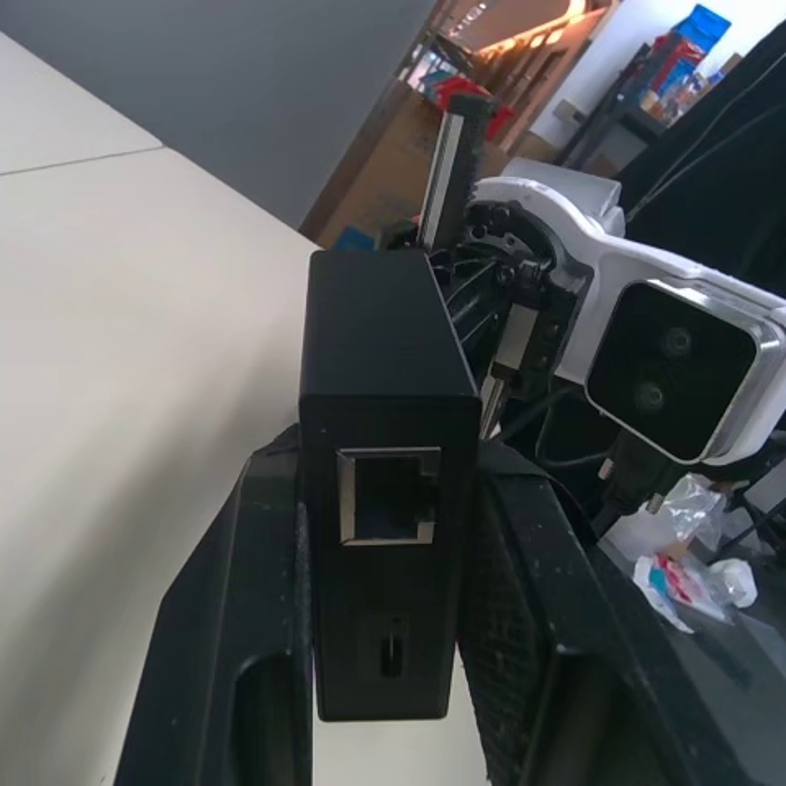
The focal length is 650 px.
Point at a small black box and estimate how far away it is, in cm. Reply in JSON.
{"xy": [390, 402], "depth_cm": 7.3}
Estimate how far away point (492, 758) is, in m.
0.074
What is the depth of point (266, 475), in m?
0.076
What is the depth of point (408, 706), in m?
0.091
